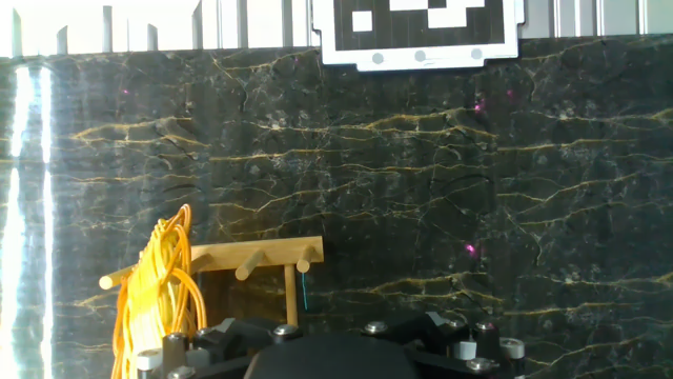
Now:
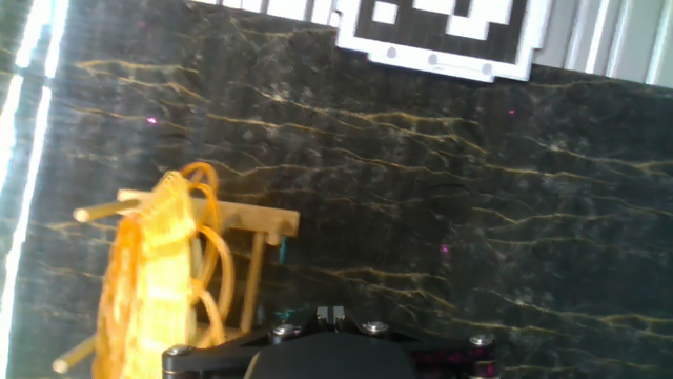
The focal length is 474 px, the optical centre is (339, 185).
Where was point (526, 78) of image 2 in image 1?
[516, 54]
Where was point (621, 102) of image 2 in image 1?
[620, 57]
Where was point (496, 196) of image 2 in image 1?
[517, 177]
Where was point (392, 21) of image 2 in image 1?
[371, 28]
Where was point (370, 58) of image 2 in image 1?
[358, 68]
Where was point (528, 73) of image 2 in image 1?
[517, 49]
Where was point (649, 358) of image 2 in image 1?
out of view
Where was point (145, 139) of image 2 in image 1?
[153, 196]
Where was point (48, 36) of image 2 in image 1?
[38, 115]
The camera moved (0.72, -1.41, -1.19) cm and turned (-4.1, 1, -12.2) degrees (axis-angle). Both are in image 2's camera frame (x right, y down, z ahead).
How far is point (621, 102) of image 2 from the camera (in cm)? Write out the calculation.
Same point in image 1: (620, 57)
Lens distortion: small
Corrected for the turn = (620, 57) rotated by (4.1, -1, 12.2) degrees = (638, 84)
Shift in y = 84 - 102 = -18 px
Pixels from centre = 84 - 185 = -101 px
Depth = (focal length * move down - pixels from centre * move ahead) / shift = (474 * (-1.41) - (-101) * (-1.19)) / (-18) = (-668.34 - 120.19) / (-18) = -788.53 / (-18) = 43.8 cm
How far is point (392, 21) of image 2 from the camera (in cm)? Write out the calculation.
Same point in image 1: (371, 28)
Lens distortion: small
Corrected for the turn = (371, 28) rotated by (4.1, -1, 12.2) degrees = (400, 0)
Shift in y = 0 - 21 = -21 px
Pixels from centre = 0 - 185 = -185 px
Depth = (focal length * move down - pixels from centre * move ahead) / shift = (474 * (-1.41) - (-185) * (-1.19)) / (-21) = (-668.34 - 220.15) / (-21) = -888.49 / (-21) = 42.3 cm
